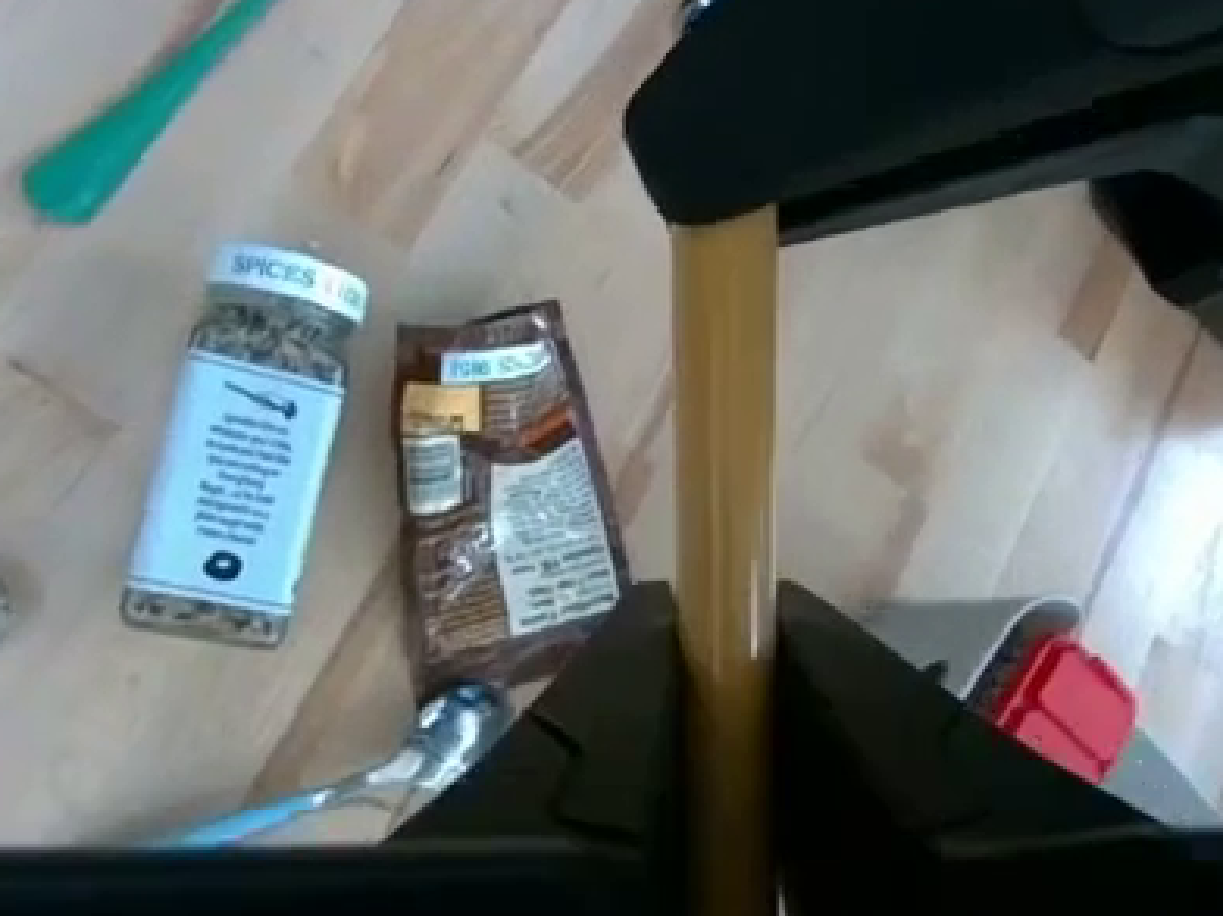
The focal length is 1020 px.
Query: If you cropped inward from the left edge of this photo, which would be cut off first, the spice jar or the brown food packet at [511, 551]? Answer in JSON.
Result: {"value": "the spice jar"}
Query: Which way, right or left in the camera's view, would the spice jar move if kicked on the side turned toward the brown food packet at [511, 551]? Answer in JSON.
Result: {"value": "left"}
